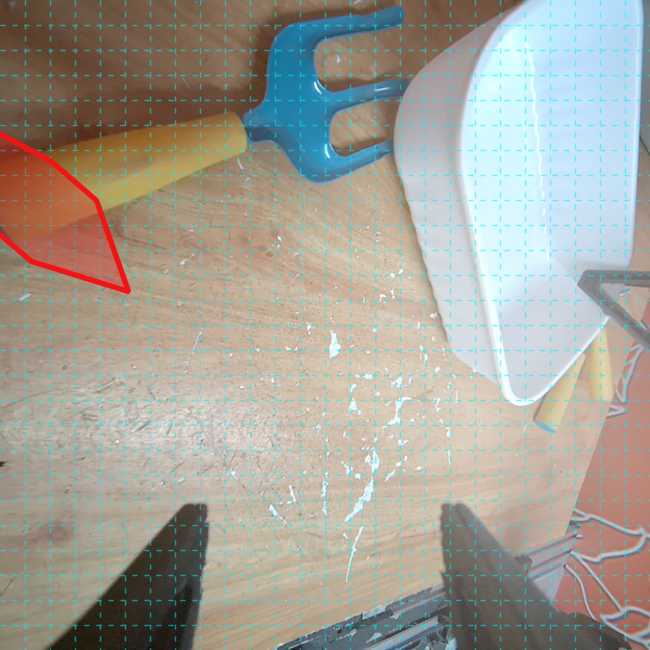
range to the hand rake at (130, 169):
5.7 inches
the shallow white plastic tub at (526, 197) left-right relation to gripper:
Right
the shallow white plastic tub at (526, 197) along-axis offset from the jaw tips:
10.8 inches
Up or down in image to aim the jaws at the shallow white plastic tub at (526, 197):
Up
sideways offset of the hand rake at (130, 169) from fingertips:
Left: 2.9 inches
